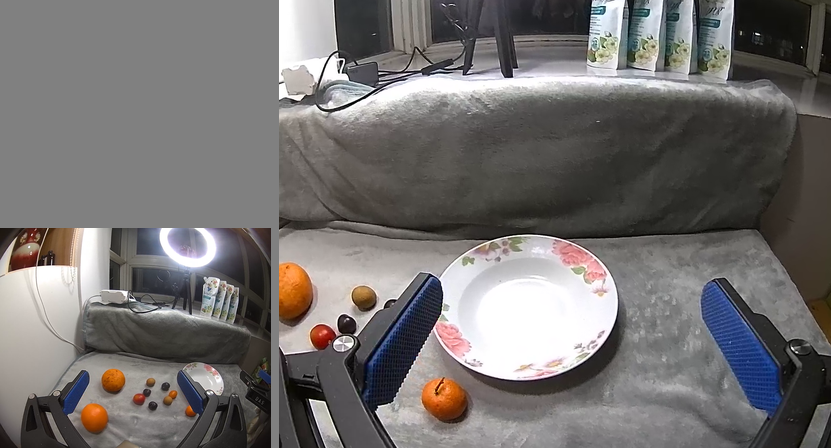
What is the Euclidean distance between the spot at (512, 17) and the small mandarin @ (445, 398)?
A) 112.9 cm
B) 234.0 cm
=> A
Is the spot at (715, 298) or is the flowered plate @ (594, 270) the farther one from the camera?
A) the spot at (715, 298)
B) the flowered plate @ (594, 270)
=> B
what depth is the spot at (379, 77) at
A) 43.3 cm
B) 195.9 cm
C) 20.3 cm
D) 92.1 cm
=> A
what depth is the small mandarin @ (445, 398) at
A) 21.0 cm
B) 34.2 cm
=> A
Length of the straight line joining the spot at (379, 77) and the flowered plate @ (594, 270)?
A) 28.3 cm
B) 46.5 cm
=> B
